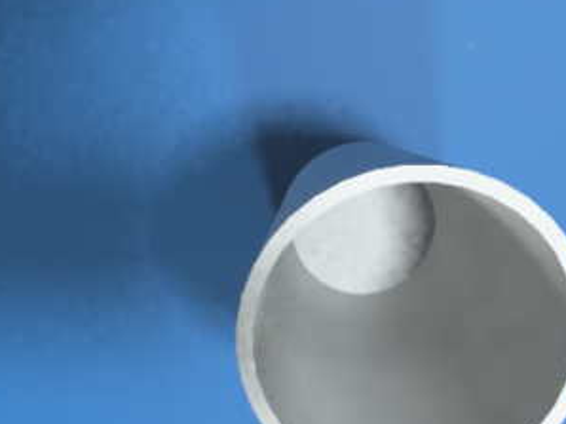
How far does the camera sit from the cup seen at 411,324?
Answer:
25.0 cm
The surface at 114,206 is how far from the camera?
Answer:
27.3 cm
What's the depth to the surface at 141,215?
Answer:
27.4 cm
